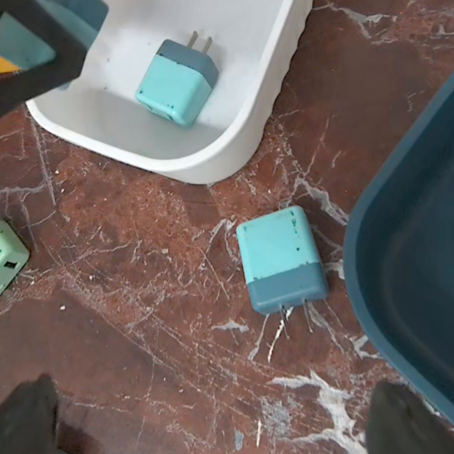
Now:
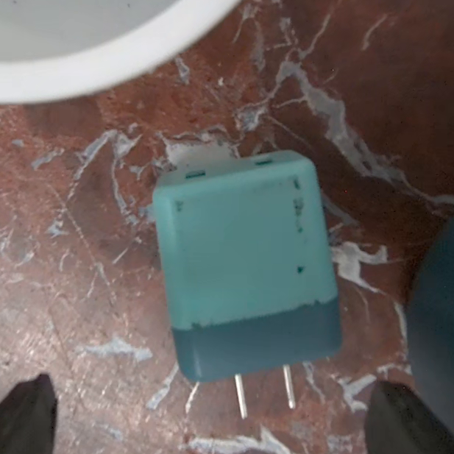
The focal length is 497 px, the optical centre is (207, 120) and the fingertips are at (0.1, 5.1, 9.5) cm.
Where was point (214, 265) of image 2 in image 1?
[261, 251]
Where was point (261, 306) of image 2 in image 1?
[283, 267]
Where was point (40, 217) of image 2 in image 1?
[194, 262]
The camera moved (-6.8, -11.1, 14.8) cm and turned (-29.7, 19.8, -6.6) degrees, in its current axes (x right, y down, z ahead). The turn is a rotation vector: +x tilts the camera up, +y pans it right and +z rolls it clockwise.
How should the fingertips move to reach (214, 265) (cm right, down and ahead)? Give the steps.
In image 1: (261, 251)
Lens distortion: small
Without the rotation = (261, 251) rotated by (29.7, -19.8, 6.6) degrees = (83, -20)
Shift in y = -20 - 265 = -285 px
Pixels from centre = -20 - 120 = -140 px
Depth = (focal length · move down - pixels from centre · move ahead) / shift = (497 · (-11.1) - (-140) · 14.8) / (-285) = (-5516.7 - (-2072)) / (-285) = -3444.7 / (-285) = 12.1 cm
Right of the camera ≈ 0.2 cm
Down from the camera ≈ 3.3 cm
Offset = (right, down, depth) - fingertips = (0.2, 3.3, 12.1) - (0.1, 5.1, 9.5) = (0.1, -1.8, 2.6) cm
Between the fingers? no
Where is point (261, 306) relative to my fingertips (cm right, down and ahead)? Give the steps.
In image 1: (283, 267)
Lens distortion: small
Without the rotation = (283, 267) rotated by (29.7, -19.8, 6.6) degrees = (104, -1)
Shift in y = -1 - 306 = -307 px
Pixels from centre = -1 - 120 = -121 px
Depth = (focal length · move down - pixels from centre · move ahead) / shift = (497 · (-11.1) - (-121) · 14.8) / (-307) = (-5516.7 - (-1790.8)) / (-307) = -3725.9 / (-307) = 12.1 cm
Right of the camera ≈ 1.3 cm
Down from the camera ≈ 4.2 cm
Offset = (right, down, depth) - fingertips = (1.3, 4.2, 12.1) - (0.1, 5.1, 9.5) = (1.2, -0.9, 2.6) cm
Between the fingers? no
